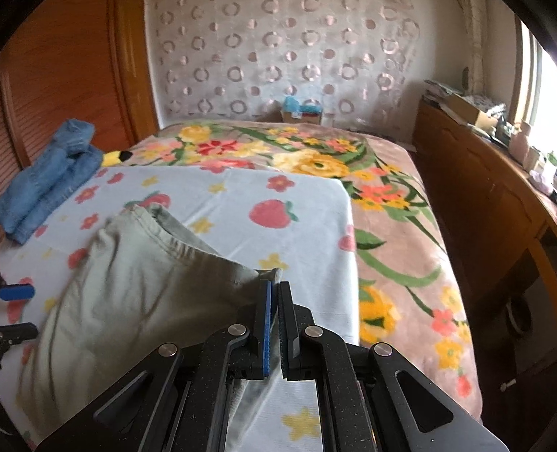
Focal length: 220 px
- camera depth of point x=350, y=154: 38.2in
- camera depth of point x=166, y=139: 41.8in
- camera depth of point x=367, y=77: 54.2in
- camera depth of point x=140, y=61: 52.3in
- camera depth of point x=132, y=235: 7.4in
